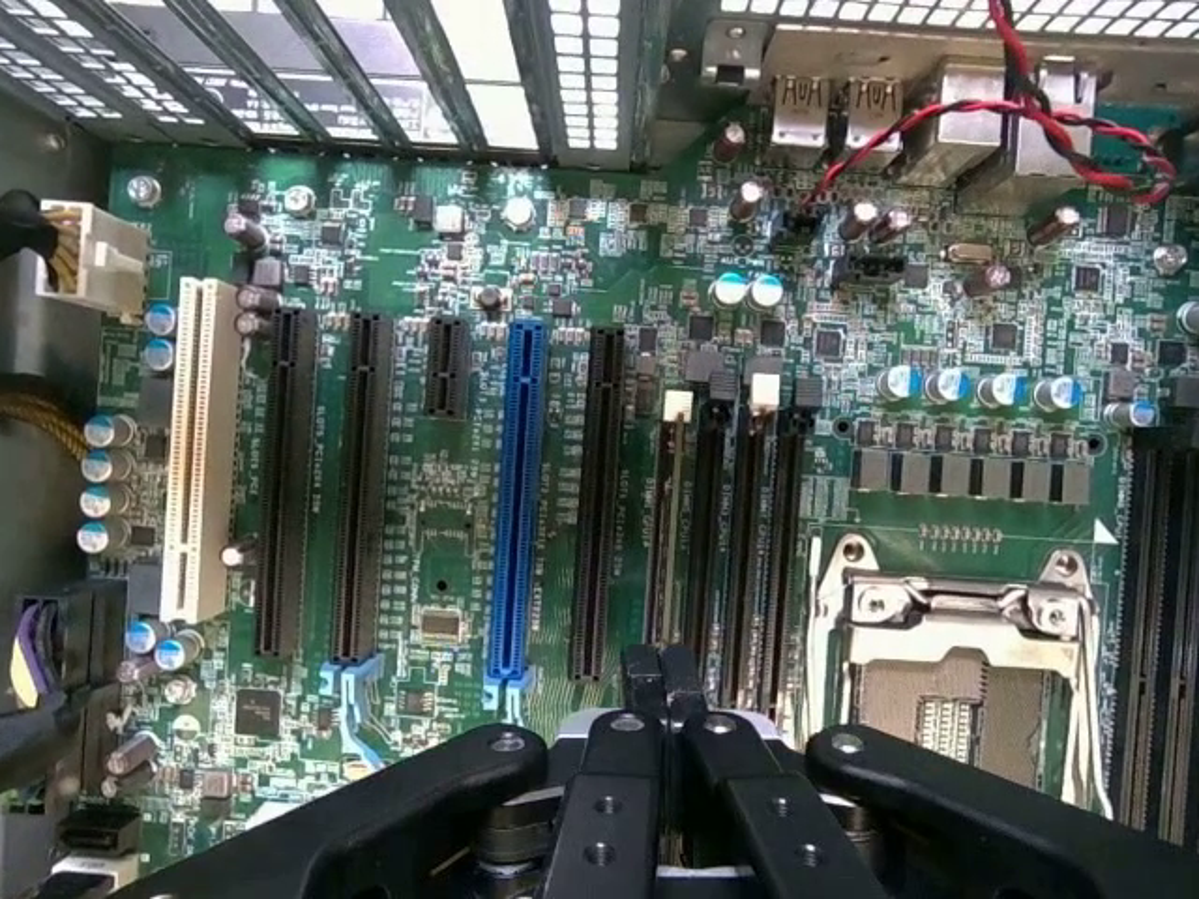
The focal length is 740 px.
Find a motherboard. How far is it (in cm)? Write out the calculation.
Pixel: (459, 431)
Edge pixels: (102, 509), (1130, 451)
Span in the image = sqrt((1130 - 102)**2 + (509 - 451)**2) = 1030 px
Real span ~ 26.7 cm
Depth = focal length * real span / span in the image = 740 * 26.7 / 1030 = 19.2 cm
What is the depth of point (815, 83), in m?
0.17
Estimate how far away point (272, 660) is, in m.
0.20
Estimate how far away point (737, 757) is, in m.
0.10
